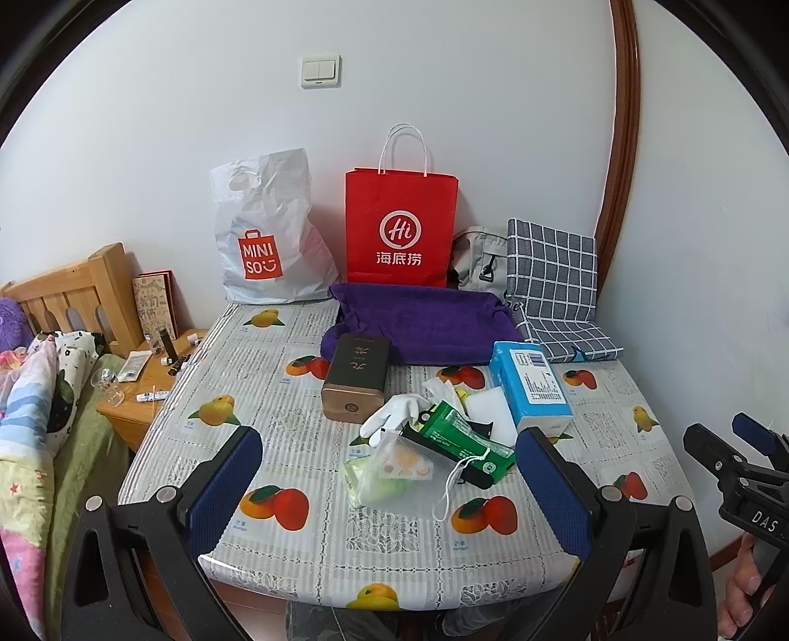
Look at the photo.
To put the white plastic bag at pixel (x=269, y=237) at the image centre by turning the camera, should the camera turn left or right?
Answer:
left
Of two statements, 'the white plastic bag at pixel (x=269, y=237) is left of the centre' and 'the white plastic bag at pixel (x=269, y=237) is right of the centre', which is false, the first or the second?
Answer:
the second
